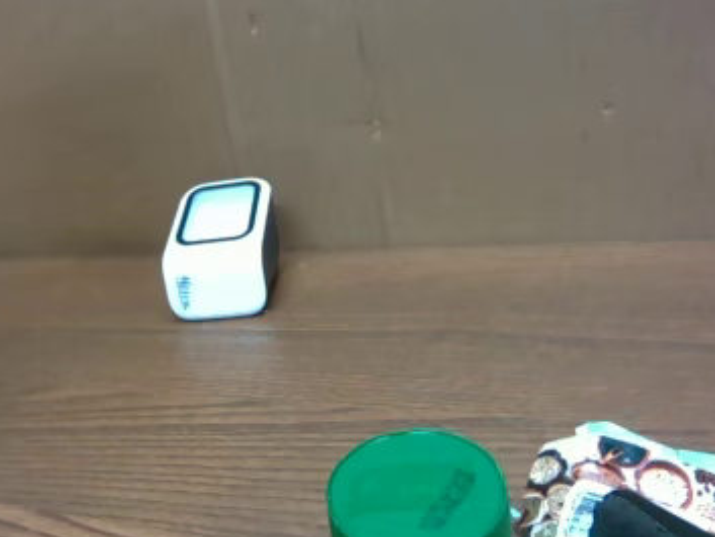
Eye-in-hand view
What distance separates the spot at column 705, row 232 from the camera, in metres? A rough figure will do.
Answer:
The camera sees the spot at column 705, row 232 at a depth of 0.57 metres.
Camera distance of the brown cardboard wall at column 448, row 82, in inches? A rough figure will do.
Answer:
From the viewpoint of this photo, the brown cardboard wall at column 448, row 82 is 22 inches away.
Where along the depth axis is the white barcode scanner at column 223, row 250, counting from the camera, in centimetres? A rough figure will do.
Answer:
The camera is separated from the white barcode scanner at column 223, row 250 by 54 centimetres.
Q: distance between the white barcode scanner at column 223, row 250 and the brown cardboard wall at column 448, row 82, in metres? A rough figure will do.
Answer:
The straight-line distance between the white barcode scanner at column 223, row 250 and the brown cardboard wall at column 448, row 82 is 0.24 metres.
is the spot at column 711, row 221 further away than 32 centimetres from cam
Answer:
Yes
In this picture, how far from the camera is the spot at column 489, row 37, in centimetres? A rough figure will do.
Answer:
Along the camera's viewing axis, the spot at column 489, row 37 is 55 centimetres out.
